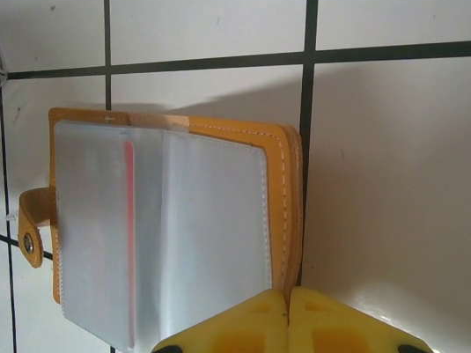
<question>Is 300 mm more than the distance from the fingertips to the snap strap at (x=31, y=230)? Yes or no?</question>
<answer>Yes.</answer>
